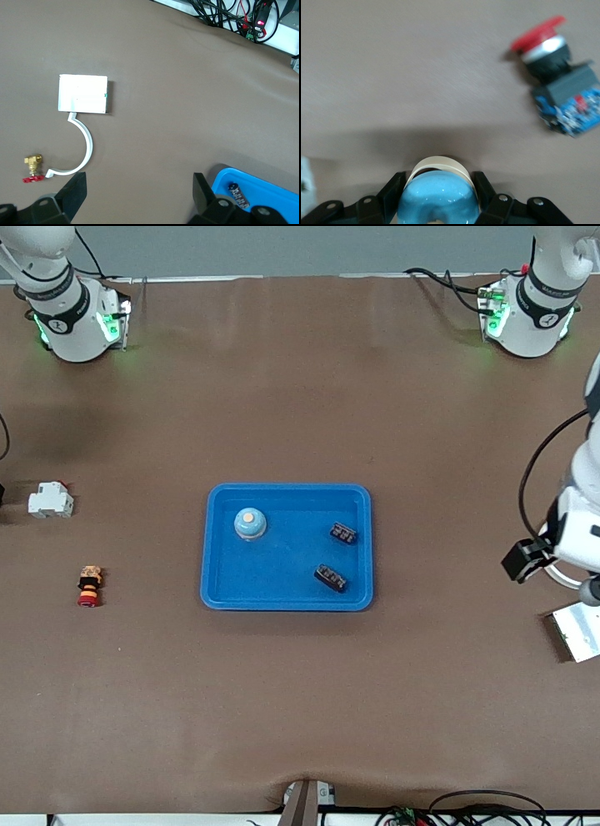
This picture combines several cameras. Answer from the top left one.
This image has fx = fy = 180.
Question: How far ahead, along the approach direction, is the white curved strip located at x=89, y=144 from the gripper fingers?
1) 507 millimeters
2) 1179 millimeters
3) 773 millimeters
4) 332 millimeters
Answer: 4)

Question: how far sideways is the white curved strip located at x=89, y=144 from the tool tip
1) 159 millimeters to the right
2) 159 millimeters to the left
Answer: 2)

